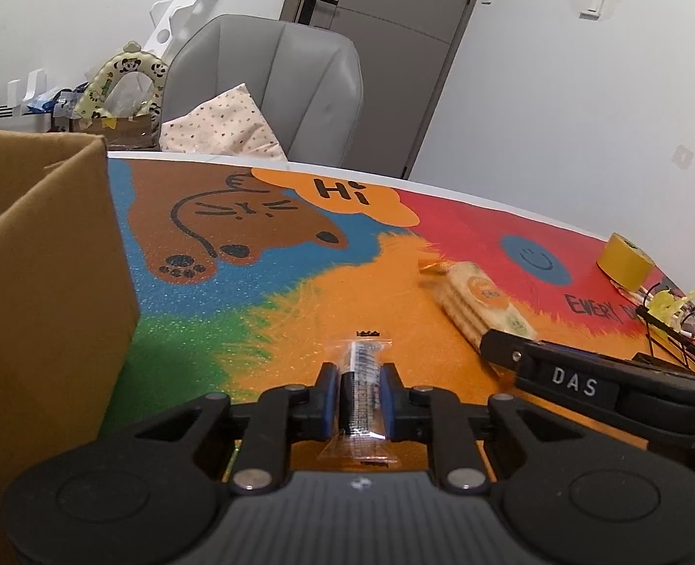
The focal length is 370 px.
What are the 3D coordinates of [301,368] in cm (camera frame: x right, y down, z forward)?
(-2.2, 4.1, 17.4)

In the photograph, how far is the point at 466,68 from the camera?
143.8 centimetres

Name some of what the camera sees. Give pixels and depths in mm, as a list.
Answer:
- brown cardboard box [45,271]: 67 mm
- small dark-printed snack sachet [365,379]: 142 mm

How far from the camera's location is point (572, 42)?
83.9 centimetres

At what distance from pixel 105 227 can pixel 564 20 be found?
4.661ft

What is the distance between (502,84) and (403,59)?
0.557 m

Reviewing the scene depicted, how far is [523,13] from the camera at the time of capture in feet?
3.406

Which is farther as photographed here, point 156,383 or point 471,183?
point 471,183

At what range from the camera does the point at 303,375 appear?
170mm

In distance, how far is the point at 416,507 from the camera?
5.2 cm

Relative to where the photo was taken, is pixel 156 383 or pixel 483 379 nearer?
pixel 156 383

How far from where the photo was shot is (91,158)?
80mm

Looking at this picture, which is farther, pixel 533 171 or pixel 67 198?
pixel 533 171

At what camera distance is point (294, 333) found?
0.190m

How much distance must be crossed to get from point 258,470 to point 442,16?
193.9 centimetres

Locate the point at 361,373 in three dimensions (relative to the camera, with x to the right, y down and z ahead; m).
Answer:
(0.006, 0.037, 0.145)

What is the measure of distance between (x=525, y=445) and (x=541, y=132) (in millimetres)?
1248

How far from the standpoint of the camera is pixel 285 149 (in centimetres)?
83.4
